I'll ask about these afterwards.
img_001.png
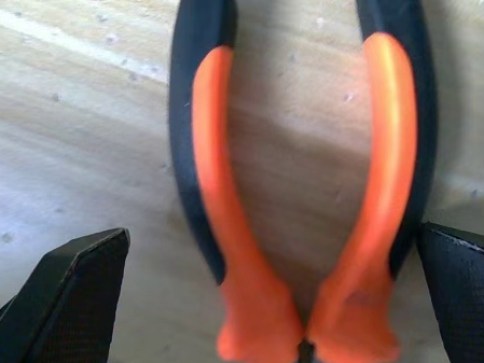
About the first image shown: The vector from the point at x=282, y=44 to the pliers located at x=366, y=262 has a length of 54 mm.
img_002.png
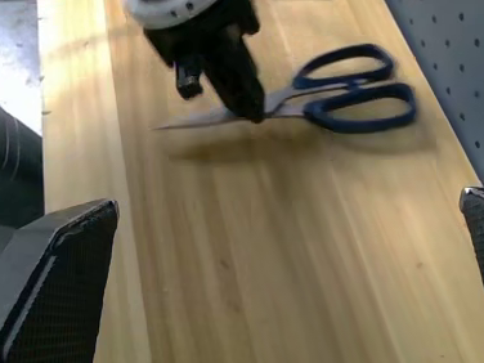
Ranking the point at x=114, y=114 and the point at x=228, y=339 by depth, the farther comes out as the point at x=114, y=114.
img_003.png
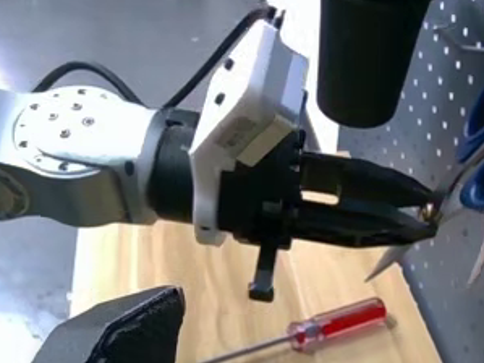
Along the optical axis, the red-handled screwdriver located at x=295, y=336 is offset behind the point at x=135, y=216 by 148 mm.
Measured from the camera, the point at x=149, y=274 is 566 mm away.
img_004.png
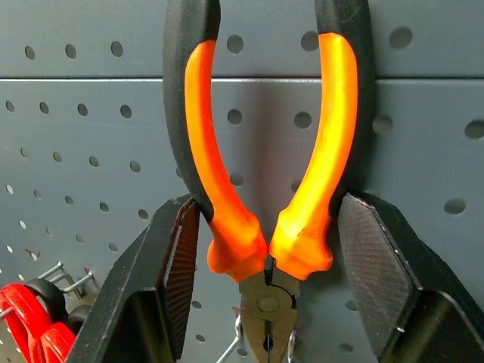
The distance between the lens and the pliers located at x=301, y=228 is 88 mm.
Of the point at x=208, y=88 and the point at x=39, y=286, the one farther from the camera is the point at x=39, y=286.
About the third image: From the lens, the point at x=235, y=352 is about 483 mm away.
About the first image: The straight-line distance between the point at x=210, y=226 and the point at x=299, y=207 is 24 mm.
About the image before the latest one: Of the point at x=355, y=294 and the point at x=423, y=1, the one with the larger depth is the point at x=355, y=294.
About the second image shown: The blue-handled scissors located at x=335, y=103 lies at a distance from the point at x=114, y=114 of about 158 mm.
